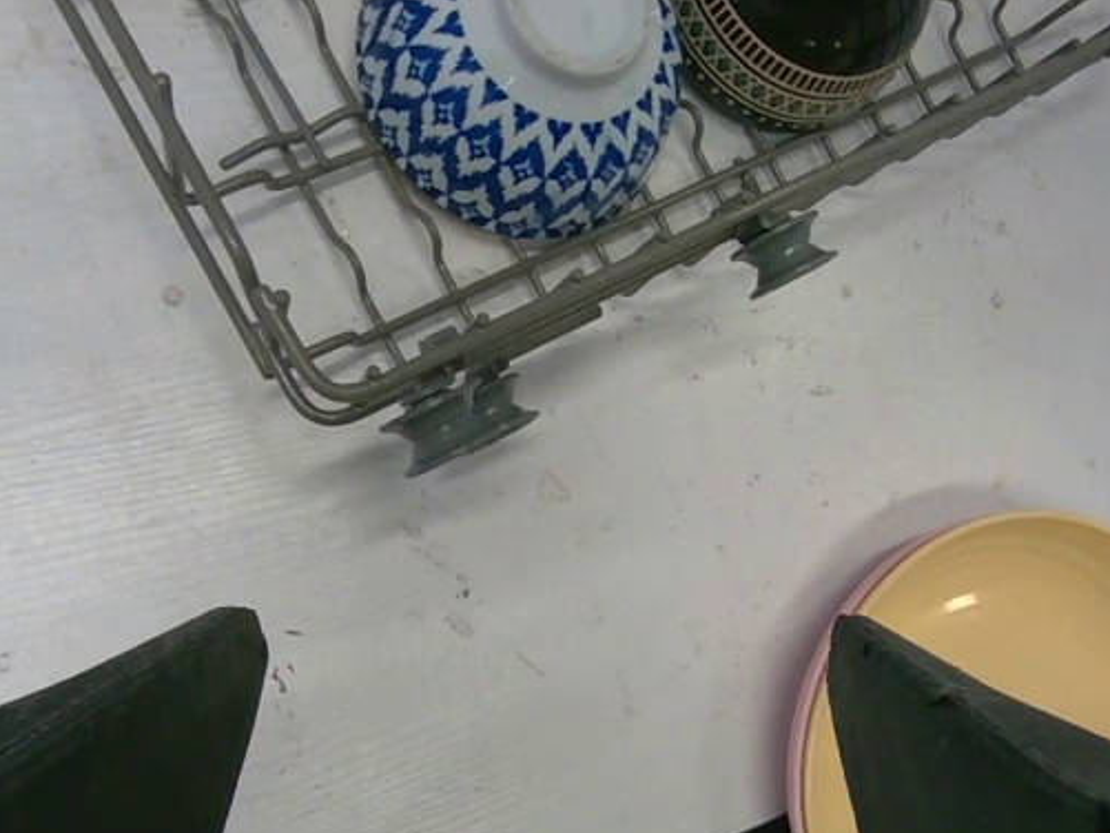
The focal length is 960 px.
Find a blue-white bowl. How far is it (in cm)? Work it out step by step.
Pixel: (519, 67)
Edges: (366, 108), (674, 108)
Apparent size = 674 - 366 = 308 px
True size: about 10.2 cm
Distance = focal length * true size / apparent size = 960 * 10.2 / 308 = 31.8 cm
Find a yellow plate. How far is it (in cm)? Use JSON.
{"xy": [1026, 597], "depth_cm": 39.5}
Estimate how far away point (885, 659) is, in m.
0.123
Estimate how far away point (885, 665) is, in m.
0.123
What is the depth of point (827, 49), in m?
0.341
